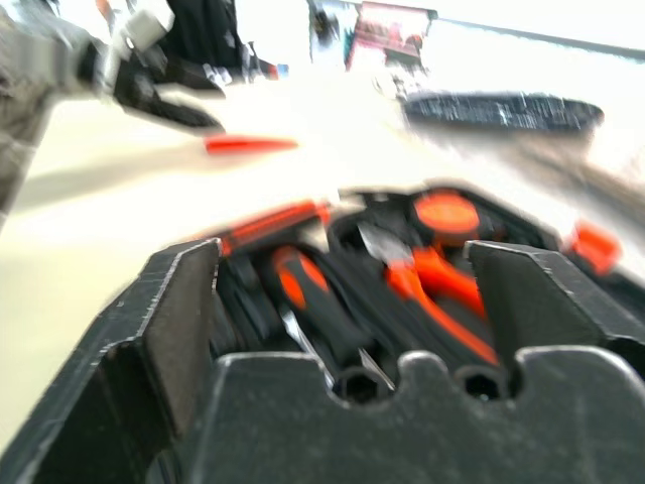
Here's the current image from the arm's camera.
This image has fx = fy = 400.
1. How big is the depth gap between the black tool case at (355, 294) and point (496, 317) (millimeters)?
147 millimetres
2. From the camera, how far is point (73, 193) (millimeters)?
373 millimetres
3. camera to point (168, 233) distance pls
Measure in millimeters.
325 millimetres
